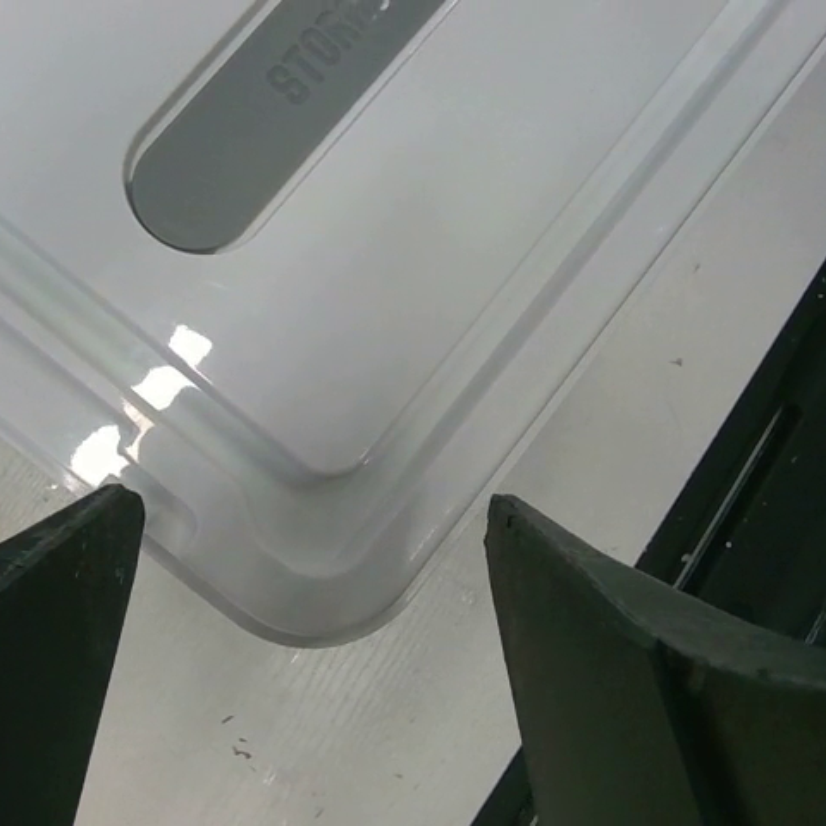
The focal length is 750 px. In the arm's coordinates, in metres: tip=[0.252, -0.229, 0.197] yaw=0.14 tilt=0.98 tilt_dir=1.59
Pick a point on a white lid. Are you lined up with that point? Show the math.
White lid: pixel (300, 374)
Spot straight below the gripper: (295, 504)
Offset right in the image ≈ 0.000 m
Offset up in the image ≈ 0.030 m
Image right, in the arm's axes = (cos(yaw), sin(yaw)) = (cos(0.14), sin(0.14)) = (0.990, 0.140)
Image up, in the arm's axes = (-sin(yaw), cos(yaw)) = (-0.140, 0.990)
Move = offset right × image right + offset up × image up = 0.000 × (0.990, 0.140) + 0.030 × (-0.140, 0.990) = (-0.004, 0.030) m
Goal = tip + move = (0.252, -0.229) + (-0.004, 0.030) = (0.248, -0.199) m
Distance to move = √((-0.004)² + 0.030²) = 0.030 m
Lined up (within 0.02 m)? 0.030 ≥ 0.02, so no
